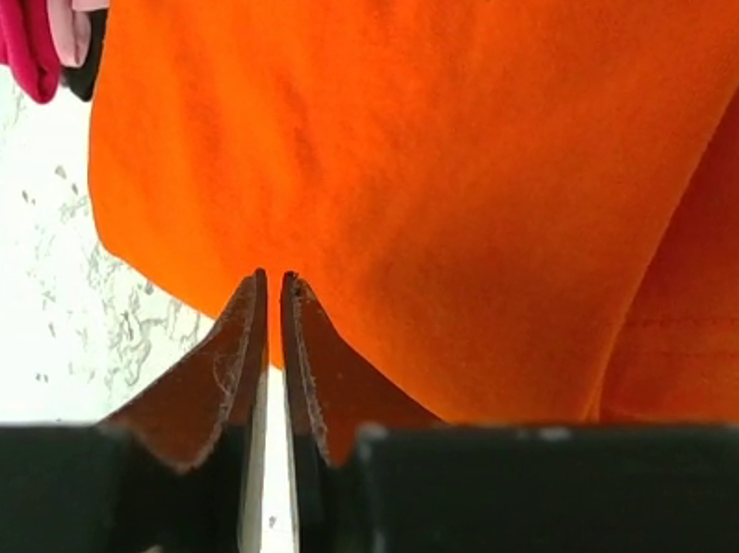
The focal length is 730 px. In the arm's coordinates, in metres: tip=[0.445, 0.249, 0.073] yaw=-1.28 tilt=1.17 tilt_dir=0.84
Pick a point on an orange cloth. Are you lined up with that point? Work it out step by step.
Orange cloth: at (437, 60)
Where the gripper would land, going straight down: (362, 286)
Error right in the picture ≈ 0.018 m
Error up in the picture ≈ 0.049 m
Picture right, in the arm's axes = (cos(yaw), sin(yaw)) = (cos(-1.28), sin(-1.28)) = (0.287, -0.958)
Picture up, in the arm's axes = (-sin(yaw), cos(yaw)) = (0.958, 0.287)
Move = error right * picture right + error up * picture up = 0.018 * (0.287, -0.958) + 0.049 * (0.958, 0.287) = (0.052, -0.003) m
Target = tip + move = (0.445, 0.249) + (0.052, -0.003) = (0.497, 0.246) m
Distance to move = sqrt(0.052^2 + (-0.003)^2) = 0.052 m
Lined up (within 0.02 m)? 0.052 >= 0.02, so no
